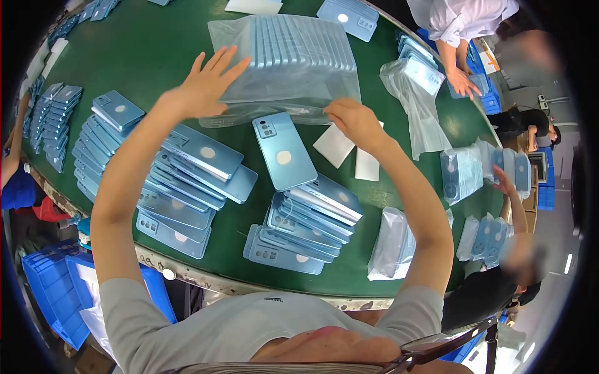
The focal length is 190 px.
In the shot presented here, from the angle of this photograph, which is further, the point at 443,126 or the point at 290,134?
the point at 443,126

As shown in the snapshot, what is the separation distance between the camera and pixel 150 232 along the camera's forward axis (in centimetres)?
30.8

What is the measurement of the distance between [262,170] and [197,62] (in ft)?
0.81

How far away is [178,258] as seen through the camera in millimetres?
343

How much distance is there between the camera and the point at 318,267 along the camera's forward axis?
399 mm

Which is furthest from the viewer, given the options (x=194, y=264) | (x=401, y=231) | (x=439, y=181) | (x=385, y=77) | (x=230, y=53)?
(x=439, y=181)

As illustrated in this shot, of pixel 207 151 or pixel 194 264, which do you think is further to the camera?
pixel 194 264

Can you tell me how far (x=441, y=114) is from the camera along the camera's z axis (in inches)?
20.19

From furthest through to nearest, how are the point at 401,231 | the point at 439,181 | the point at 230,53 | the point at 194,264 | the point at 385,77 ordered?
the point at 439,181
the point at 385,77
the point at 401,231
the point at 194,264
the point at 230,53

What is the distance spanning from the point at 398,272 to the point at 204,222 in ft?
1.47

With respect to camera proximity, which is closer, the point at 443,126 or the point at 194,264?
the point at 194,264

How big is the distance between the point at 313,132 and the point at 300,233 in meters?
0.21

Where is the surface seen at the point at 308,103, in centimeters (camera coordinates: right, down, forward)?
(3.1, -19.3, 39.2)

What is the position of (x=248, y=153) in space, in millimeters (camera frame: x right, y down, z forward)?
(-91, -73, 369)

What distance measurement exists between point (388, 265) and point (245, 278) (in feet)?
1.12

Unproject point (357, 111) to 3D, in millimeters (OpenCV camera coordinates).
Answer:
(112, -140, 306)

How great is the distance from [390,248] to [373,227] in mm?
70

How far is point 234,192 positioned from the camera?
1.057 ft

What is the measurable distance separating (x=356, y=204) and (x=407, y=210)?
11.5 centimetres

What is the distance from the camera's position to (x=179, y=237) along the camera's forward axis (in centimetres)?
32.2

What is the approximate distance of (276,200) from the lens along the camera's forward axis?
362 millimetres

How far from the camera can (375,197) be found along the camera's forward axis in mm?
449

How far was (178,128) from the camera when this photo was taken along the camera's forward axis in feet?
1.02
